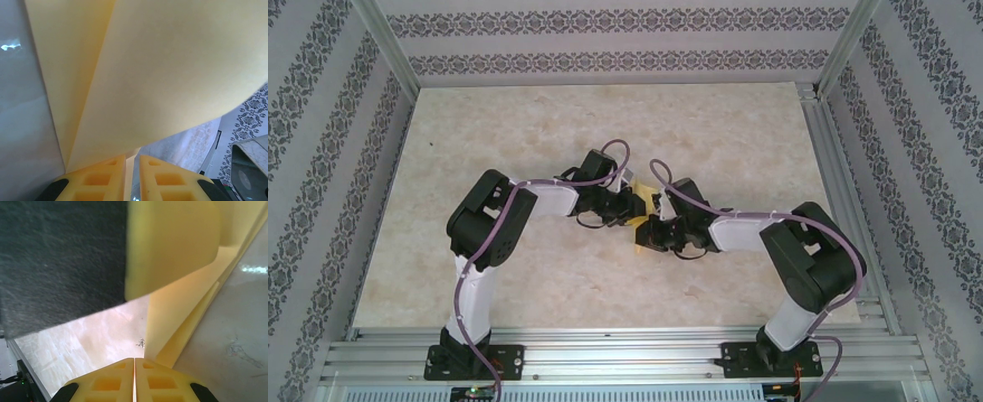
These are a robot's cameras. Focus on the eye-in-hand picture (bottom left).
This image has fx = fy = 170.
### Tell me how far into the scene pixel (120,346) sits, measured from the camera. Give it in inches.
4.8 inches

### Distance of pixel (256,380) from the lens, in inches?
2.6 inches

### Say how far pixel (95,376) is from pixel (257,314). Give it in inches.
2.7 inches

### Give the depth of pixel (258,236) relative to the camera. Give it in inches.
2.3 inches

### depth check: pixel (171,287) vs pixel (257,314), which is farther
pixel (171,287)

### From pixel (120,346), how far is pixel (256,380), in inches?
3.2 inches

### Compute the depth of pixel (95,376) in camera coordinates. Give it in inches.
2.7 inches

